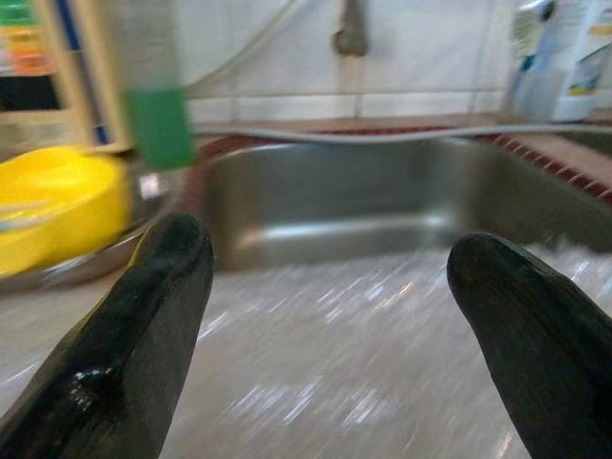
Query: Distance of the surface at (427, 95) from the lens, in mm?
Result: 600 millimetres
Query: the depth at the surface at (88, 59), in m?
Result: 0.350 metres
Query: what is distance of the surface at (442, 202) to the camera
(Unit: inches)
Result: 22.8 inches
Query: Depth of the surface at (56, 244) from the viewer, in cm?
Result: 20.6 centimetres
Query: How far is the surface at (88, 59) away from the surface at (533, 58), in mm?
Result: 522 millimetres
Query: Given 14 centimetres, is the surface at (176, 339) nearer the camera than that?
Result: yes
